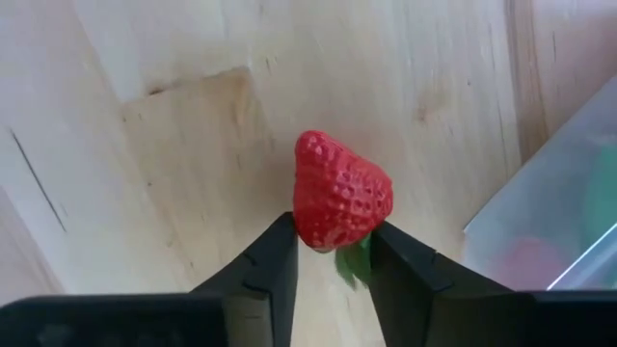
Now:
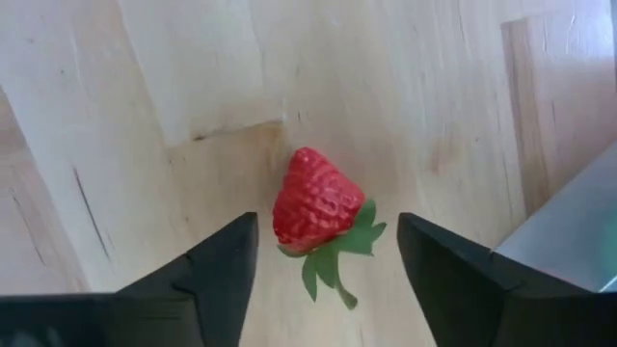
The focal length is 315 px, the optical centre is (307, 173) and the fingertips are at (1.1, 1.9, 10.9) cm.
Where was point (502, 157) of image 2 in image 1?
[496, 100]
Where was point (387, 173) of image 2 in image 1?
[369, 125]
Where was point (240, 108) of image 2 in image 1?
[199, 55]
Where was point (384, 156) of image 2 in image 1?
[365, 105]
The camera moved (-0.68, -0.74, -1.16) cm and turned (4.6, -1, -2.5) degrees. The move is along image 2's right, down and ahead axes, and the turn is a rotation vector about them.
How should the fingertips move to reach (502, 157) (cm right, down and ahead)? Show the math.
Match in image 1: (496, 100)
Lens distortion: small
Without the rotation = (496, 100) rotated by (-4.6, 1, 2.5) degrees = (503, 134)
Shift in y = 134 - 157 = -23 px
Pixels from centre = 134 - 173 = -39 px
Depth = (focal length * move down - pixels from centre * move ahead) / shift = (315 * (-0.74) - (-39) * (-1.16)) / (-23) = (-233.1 - 45.24) / (-23) = -278.34 / (-23) = 12.1 cm
Right of the camera = (x - centre x) * depth / focal length = (502 - 307) * 12.1 / 315 = 7.5 cm
Down from the camera = (y - centre y) * depth / focal length = (157 - 173) * 12.1 / 315 = -0.6 cm
From the fingertips = (right, down, depth) - fingertips = (7.5, -0.6, 12.1) - (1.1, 1.9, 10.9) = (6.4, -2.5, 1.2) cm
Between the fingers? no
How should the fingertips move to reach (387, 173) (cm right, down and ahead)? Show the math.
Match in image 1: (369, 125)
Lens distortion: small
Without the rotation = (369, 125) rotated by (-4.6, 1, 2.5) degrees = (376, 153)
Shift in y = 153 - 173 = -20 px
Pixels from centre = 153 - 173 = -20 px
Depth = (focal length * move down - pixels from centre * move ahead) / shift = (315 * (-0.74) - (-20) * (-1.16)) / (-20) = (-233.1 - 23.2) / (-20) = -256.3 / (-20) = 12.8 cm
Right of the camera = (x - centre x) * depth / focal length = (387 - 307) * 12.8 / 315 = 3.3 cm
Down from the camera = (y - centre y) * depth / focal length = (173 - 173) * 12.8 / 315 = 0.0 cm
From the fingertips = (right, down, depth) - fingertips = (3.3, 0.0, 12.8) - (1.1, 1.9, 10.9) = (2.2, -1.9, 1.9) cm
Between the fingers? no
